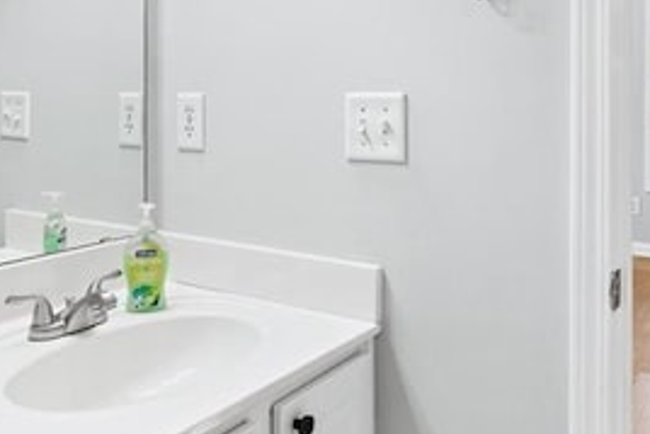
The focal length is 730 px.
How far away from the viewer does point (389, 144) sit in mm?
1297

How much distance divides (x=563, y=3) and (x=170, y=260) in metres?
0.96

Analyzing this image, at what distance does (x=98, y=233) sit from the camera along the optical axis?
1548 mm

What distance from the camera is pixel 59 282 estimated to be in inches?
57.3

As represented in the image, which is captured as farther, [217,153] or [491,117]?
[217,153]

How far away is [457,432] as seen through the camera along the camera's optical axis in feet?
4.26

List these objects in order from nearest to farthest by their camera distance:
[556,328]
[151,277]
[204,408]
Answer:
1. [204,408]
2. [556,328]
3. [151,277]

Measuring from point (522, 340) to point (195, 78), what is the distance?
842 millimetres

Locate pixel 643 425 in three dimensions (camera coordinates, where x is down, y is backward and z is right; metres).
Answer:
(0.73, -2.72, 1.15)

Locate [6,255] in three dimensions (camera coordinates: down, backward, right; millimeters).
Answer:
(66, -1381, -595)

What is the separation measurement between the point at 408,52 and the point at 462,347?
1.71 feet

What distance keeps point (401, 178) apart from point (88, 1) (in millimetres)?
768

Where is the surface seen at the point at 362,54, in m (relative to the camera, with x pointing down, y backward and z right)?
(-0.30, -1.31, 0.07)

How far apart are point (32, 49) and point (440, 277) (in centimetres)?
91

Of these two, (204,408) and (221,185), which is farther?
(221,185)

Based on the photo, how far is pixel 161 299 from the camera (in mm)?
1437

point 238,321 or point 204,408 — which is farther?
point 238,321

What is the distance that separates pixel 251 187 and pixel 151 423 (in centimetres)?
63

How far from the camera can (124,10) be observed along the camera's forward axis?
1.53 m

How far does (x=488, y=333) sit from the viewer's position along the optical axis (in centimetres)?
125

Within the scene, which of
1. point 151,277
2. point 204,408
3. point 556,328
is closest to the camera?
point 204,408

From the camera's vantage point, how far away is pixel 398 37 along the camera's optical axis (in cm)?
127

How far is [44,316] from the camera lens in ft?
4.17
